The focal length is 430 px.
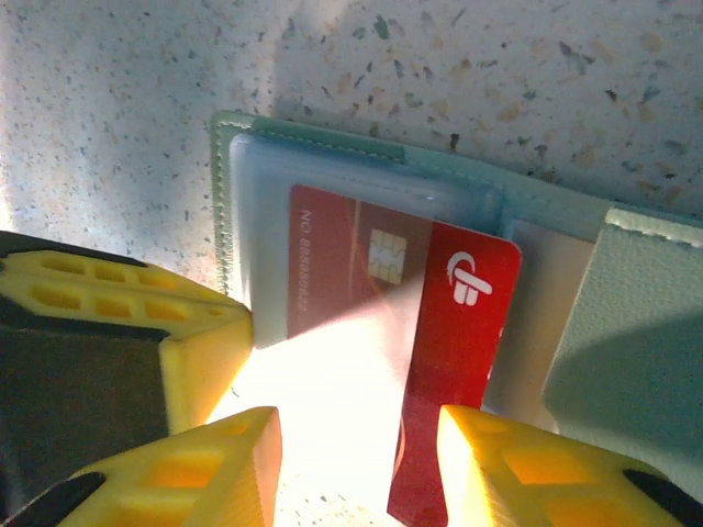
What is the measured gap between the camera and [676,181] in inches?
2.81

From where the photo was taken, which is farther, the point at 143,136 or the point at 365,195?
the point at 143,136

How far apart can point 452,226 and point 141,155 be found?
5.15 inches

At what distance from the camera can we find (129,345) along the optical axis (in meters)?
0.09

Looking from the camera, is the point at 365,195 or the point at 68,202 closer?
the point at 365,195

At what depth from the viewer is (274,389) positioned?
5.46 inches

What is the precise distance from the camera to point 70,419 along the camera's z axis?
89 mm

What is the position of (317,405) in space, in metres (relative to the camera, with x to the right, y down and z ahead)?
(-0.010, 0.040, 0.126)

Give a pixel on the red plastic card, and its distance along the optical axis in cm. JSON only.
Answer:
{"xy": [461, 318], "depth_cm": 8.7}

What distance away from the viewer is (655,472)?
62mm

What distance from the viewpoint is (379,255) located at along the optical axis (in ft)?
0.31

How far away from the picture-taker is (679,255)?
6.8 cm

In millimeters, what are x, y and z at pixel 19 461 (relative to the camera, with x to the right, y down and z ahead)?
(-68, 39, 87)

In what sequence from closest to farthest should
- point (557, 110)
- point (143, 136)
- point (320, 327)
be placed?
1. point (557, 110)
2. point (320, 327)
3. point (143, 136)

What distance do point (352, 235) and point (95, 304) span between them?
0.06 m

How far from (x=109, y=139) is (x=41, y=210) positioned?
9.8 cm

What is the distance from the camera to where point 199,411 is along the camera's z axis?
108 mm

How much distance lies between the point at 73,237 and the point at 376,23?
20.0 centimetres
